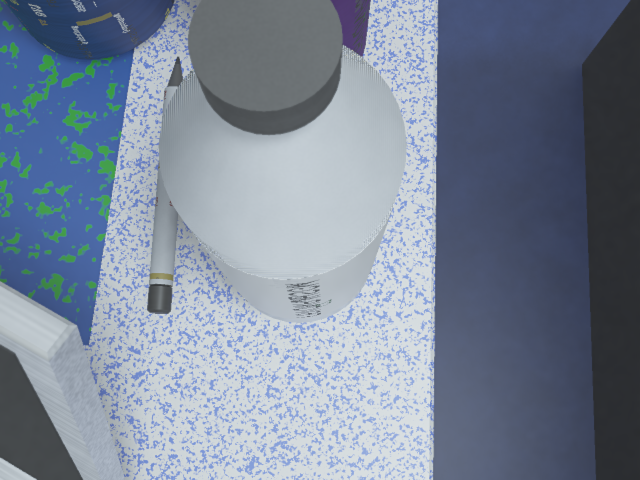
1. Which lies at the greater depth: the bottle at x=287, y=173 or the point at x=403, y=196?
The point at x=403, y=196 is deeper.
2. Which lies at the greater depth: the point at x=405, y=180 or the point at x=20, y=374?
The point at x=405, y=180 is deeper.
3. Which lies at the greater depth: the point at x=350, y=36 or the point at x=449, y=377?
The point at x=449, y=377 is deeper.
4. Which lies at the greater depth: the point at x=554, y=7 or the point at x=337, y=226?
The point at x=554, y=7 is deeper.
5. distance the bottle at x=287, y=173 and the point at x=403, y=196
In cm, please. A rough figure will do.
Around 18 centimetres, point to point.
6. Let me check the distance from the point at x=405, y=180 to the point at x=337, y=226. In cm, please. A rough figure will do.
I'd say 16 centimetres.
